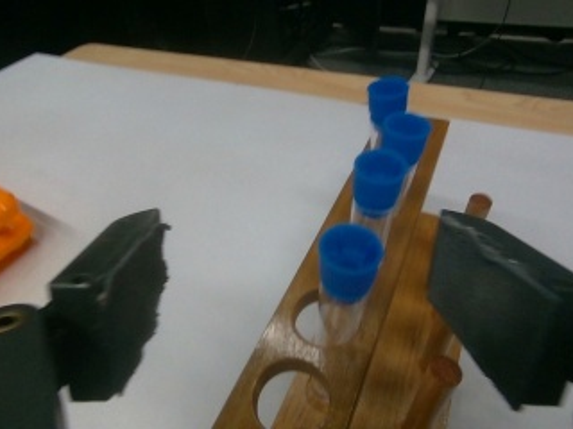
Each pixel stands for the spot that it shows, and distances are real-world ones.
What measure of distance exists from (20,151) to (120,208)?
17.8cm

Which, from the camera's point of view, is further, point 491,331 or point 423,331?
point 423,331

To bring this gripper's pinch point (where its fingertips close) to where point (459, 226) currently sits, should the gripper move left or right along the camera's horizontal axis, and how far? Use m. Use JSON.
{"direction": "right", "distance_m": 0.038}

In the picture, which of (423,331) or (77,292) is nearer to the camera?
(77,292)

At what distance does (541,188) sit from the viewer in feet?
0.951

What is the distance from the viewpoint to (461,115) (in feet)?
1.322

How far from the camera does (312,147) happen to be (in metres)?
0.350

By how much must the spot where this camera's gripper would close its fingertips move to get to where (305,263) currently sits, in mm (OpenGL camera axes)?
(7, -12, -36)

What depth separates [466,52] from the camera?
180.9 centimetres

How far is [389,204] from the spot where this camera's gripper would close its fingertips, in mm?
37

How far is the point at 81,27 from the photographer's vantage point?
1289mm

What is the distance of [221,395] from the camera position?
0.653 feet

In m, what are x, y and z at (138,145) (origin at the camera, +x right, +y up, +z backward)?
(-0.148, 0.069, -0.379)

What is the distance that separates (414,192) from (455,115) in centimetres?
27.4

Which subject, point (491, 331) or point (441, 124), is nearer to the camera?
point (491, 331)

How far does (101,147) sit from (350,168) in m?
0.250

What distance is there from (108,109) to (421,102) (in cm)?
35.2

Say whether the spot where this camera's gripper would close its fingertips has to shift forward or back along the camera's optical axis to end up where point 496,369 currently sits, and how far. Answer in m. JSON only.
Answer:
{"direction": "back", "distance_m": 0.036}

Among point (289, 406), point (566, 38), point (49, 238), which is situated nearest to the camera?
point (289, 406)

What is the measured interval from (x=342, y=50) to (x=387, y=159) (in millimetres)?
2049

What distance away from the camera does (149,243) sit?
0.082 m

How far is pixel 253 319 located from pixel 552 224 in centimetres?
20.4

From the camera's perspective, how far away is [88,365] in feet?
0.222

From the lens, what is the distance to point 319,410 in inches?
4.52

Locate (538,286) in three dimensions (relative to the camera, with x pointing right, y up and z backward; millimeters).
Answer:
(41, -12, -67)

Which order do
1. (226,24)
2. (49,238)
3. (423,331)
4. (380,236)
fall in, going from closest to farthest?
(380,236), (423,331), (49,238), (226,24)

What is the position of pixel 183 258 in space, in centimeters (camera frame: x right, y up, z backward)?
(-7.3, -3.1, -26.9)
